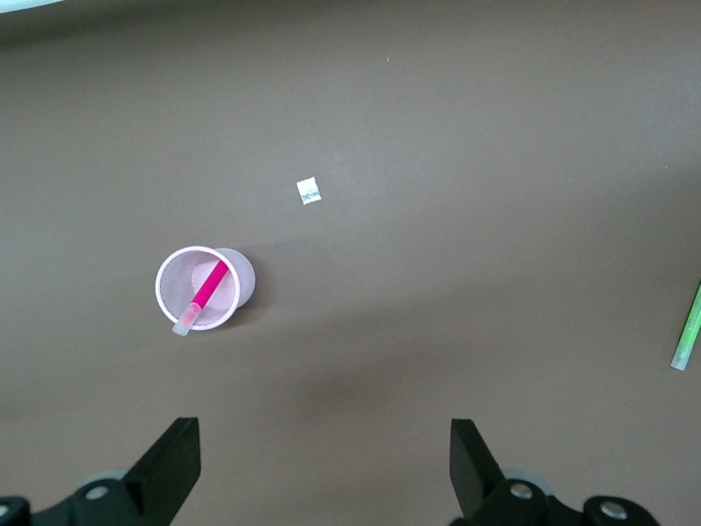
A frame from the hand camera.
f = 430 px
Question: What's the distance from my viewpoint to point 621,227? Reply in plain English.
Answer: Relative to the camera, point 621,227 sits at a depth of 0.546 m.

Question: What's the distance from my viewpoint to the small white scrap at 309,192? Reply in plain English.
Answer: Relative to the camera, the small white scrap at 309,192 sits at a depth of 0.532 m.

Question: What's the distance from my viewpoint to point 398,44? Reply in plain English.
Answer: Relative to the camera, point 398,44 sits at a depth of 0.518 m.

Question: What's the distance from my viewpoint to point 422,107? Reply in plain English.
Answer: Relative to the camera, point 422,107 sits at a depth of 0.526 m.

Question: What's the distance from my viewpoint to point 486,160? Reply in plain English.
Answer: Relative to the camera, point 486,160 sits at a depth of 0.534 m.

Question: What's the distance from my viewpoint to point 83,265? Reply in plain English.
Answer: Relative to the camera, point 83,265 sits at a depth of 0.533 m.

